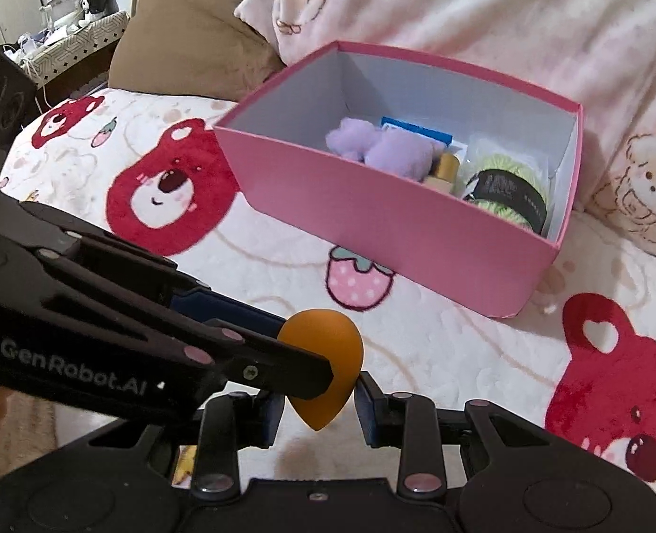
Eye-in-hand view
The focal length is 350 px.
Question: The point at column 347, row 128 or the point at column 410, row 336: which one is farther away from the camera?
Answer: The point at column 347, row 128

Question: Find the distance between the point at column 424, row 430 and the camera.
Answer: Roughly 7.7 centimetres

Question: dist the point at column 347, row 128 to the point at column 441, row 64?
Answer: Roughly 12.8 centimetres

Question: the depth at the point at column 542, row 198?
Answer: Roughly 25.3 centimetres

Question: what depth is the point at column 333, row 352 at
Answer: Roughly 13.4 centimetres

Question: How far back from the lens is the point at column 56, row 125?
Answer: Roughly 62.5 centimetres

